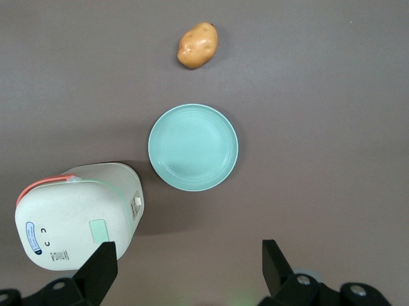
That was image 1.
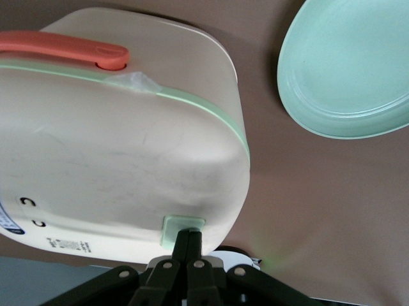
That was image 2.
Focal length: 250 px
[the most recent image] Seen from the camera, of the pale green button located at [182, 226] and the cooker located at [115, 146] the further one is the pale green button.
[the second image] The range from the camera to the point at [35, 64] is 12.5 centimeters.
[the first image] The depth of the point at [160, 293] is 67.0 centimeters.
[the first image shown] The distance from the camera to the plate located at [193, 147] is 56.8 centimeters.
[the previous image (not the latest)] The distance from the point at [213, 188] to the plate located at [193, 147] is 11.2 centimeters.
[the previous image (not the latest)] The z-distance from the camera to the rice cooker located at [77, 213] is 40.8 centimeters.
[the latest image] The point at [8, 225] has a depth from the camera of 16.4 centimeters.
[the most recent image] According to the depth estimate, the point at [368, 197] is 41.8 centimeters from the camera.
